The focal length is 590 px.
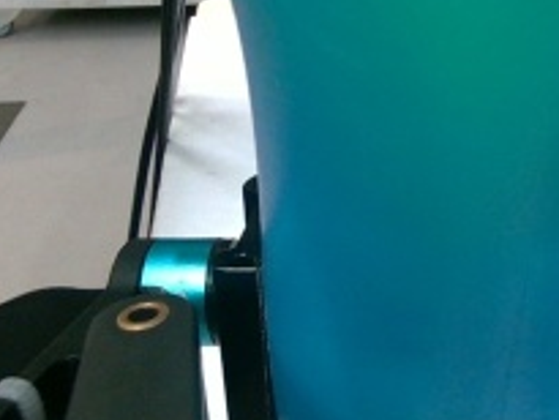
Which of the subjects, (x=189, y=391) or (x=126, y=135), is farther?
(x=126, y=135)

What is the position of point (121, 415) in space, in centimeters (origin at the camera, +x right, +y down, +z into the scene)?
(-1.4, 1.9, 5.8)

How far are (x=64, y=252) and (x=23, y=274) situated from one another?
0.08 m

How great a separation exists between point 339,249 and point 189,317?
0.02 meters

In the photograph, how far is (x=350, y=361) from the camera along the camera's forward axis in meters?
0.07

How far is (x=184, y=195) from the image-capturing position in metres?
0.28

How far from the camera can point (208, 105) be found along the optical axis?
34.4 cm

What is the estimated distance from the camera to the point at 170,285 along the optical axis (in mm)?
86

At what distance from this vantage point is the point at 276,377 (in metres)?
0.08

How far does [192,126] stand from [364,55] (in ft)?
0.94

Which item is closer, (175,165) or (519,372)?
(519,372)

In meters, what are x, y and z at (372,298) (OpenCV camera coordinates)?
(0.010, 0.009, 0.061)

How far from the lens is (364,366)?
0.220 feet

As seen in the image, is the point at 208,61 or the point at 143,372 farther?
the point at 208,61

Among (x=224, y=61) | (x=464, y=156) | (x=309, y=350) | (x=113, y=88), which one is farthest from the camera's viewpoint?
(x=113, y=88)

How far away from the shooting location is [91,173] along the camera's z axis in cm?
146.4

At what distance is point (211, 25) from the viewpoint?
1.403 feet

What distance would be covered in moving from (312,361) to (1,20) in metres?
2.22

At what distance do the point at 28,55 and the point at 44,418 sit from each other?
2074mm

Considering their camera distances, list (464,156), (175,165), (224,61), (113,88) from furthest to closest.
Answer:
(113,88)
(224,61)
(175,165)
(464,156)

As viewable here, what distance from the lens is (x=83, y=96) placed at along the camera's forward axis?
1.73 meters

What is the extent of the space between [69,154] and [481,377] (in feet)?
5.15

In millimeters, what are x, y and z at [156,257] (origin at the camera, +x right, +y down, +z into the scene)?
(-17, 7, 89)
